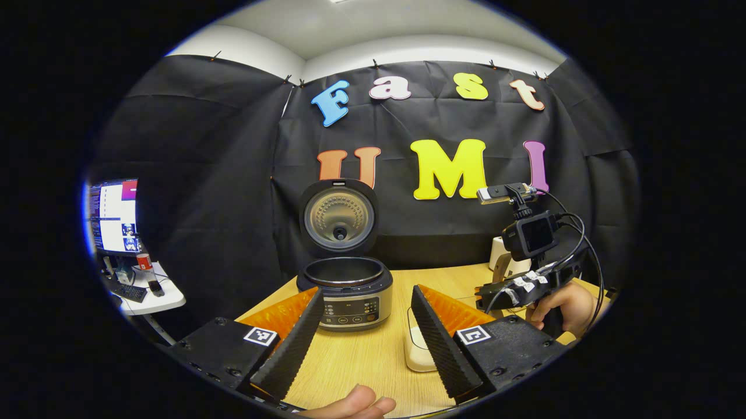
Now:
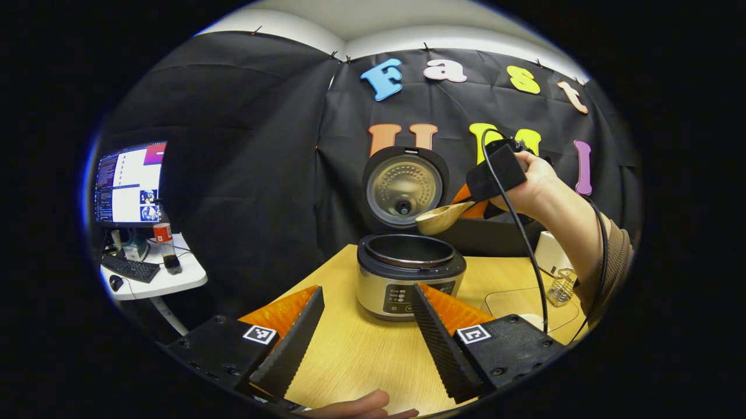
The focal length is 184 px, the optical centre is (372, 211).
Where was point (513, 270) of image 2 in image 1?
[467, 278]
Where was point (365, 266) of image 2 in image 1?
[301, 289]
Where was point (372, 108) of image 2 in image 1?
[320, 135]
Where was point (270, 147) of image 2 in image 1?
[228, 179]
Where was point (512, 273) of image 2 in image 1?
[465, 281]
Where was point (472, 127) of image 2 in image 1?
[413, 145]
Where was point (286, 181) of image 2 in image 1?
[245, 210]
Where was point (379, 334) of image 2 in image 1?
[324, 343]
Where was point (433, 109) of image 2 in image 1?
[377, 131]
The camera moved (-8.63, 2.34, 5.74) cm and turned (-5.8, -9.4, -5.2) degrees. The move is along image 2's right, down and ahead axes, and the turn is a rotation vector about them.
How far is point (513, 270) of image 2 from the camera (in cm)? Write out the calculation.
In image 1: (467, 278)
Lens distortion: too large to triangulate
Estimated depth ≈ 49.0 cm
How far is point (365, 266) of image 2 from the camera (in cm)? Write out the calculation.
In image 1: (301, 289)
Lens distortion: too large to triangulate
Estimated depth ≈ 29.5 cm
